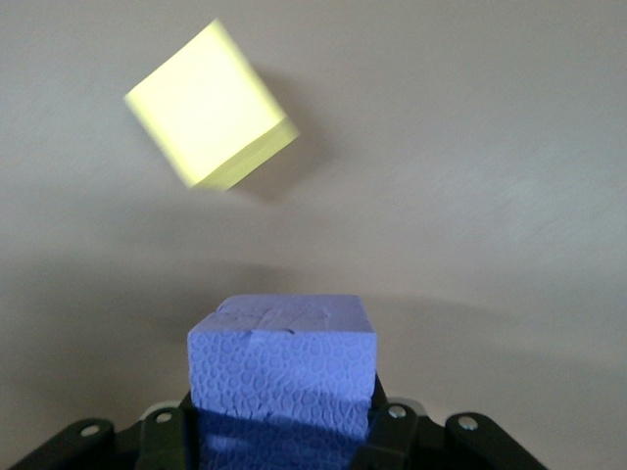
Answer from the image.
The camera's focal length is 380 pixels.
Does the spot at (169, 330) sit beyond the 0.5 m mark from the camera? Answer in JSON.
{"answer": false}
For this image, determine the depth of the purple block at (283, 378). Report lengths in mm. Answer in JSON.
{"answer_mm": 113}
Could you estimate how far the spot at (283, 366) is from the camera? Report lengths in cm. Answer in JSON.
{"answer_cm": 11.2}
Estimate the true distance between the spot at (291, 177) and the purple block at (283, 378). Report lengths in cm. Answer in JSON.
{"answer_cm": 16.7}
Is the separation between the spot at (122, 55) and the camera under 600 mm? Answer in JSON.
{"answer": true}
